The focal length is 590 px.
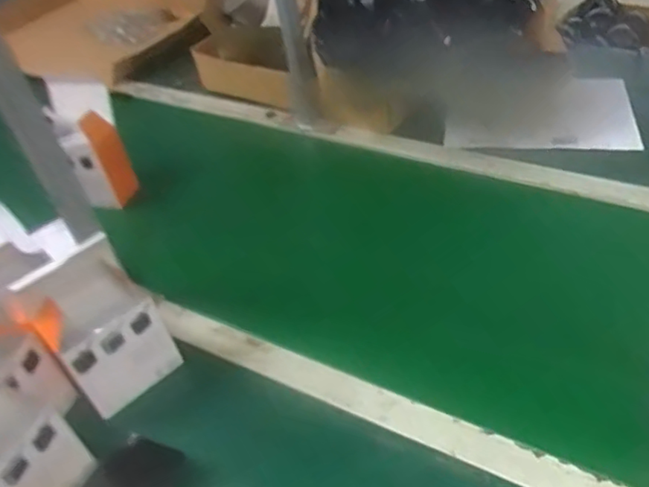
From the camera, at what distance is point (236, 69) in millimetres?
1035

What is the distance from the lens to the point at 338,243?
1058 millimetres

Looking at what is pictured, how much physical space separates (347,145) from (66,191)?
1.370 ft

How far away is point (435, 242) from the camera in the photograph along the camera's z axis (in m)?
1.020

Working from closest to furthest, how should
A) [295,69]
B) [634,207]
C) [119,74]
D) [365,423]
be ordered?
[365,423], [634,207], [295,69], [119,74]

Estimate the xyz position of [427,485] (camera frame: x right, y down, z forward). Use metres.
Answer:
(0.093, 0.217, 0.527)

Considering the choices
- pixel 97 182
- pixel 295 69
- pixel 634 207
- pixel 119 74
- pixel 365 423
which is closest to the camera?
pixel 365 423

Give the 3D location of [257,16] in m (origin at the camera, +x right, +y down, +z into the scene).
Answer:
(-0.107, -0.365, 0.962)

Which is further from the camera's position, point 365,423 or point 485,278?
point 485,278

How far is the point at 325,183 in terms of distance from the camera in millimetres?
1011

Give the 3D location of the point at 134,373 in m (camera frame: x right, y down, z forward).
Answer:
(-0.191, 0.131, 0.613)

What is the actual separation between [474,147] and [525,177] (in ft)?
0.345

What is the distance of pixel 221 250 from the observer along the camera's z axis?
1.009 m

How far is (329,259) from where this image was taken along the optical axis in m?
1.066

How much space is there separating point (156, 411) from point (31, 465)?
12.6 cm

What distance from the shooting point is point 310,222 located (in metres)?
1.039

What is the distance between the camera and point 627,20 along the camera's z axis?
183.3 cm

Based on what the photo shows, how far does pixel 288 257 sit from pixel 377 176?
21.3 centimetres

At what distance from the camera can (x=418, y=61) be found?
93.2 cm

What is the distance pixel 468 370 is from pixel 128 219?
60.7cm

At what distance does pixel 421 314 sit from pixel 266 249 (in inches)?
11.62

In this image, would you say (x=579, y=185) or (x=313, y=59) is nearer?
(x=579, y=185)

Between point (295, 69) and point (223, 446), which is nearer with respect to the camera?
point (223, 446)
